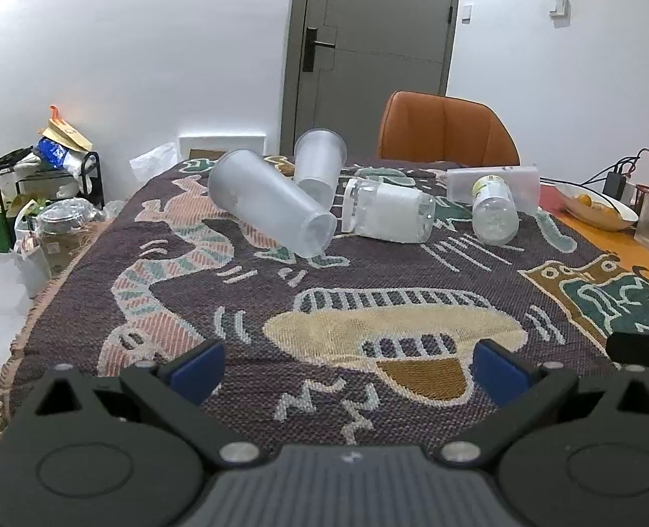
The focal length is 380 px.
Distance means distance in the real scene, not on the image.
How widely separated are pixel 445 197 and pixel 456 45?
1607 mm

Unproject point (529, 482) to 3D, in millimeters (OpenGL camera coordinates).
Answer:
(32, -36, -47)

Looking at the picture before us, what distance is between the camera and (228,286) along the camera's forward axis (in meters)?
0.332

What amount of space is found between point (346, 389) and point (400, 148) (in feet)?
2.762

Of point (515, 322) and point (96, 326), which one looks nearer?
point (96, 326)

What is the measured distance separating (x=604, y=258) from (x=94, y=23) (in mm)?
2182

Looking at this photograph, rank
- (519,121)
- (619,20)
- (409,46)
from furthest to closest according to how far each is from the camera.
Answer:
(409,46) > (519,121) > (619,20)

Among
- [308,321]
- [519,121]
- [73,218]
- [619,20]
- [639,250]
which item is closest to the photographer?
[308,321]

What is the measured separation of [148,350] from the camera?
24.9cm

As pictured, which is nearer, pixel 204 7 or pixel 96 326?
pixel 96 326

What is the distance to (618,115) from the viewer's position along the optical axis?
817 mm

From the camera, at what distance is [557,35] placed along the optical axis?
3.268ft

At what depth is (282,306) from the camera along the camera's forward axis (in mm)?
314

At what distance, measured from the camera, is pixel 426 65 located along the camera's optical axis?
1782 millimetres

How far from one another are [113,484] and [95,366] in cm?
22.4

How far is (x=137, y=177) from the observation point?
1622mm

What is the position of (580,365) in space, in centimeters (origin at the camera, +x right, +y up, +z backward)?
(22.0, -9.1, -26.4)

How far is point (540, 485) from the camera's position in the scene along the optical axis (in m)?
0.045

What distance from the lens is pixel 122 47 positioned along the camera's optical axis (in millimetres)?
1459

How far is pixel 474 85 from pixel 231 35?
1.216 m

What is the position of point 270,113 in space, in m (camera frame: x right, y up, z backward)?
(-0.281, 0.754, -1.796)

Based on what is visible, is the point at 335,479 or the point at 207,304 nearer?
the point at 335,479

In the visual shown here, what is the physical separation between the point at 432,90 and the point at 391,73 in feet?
0.842
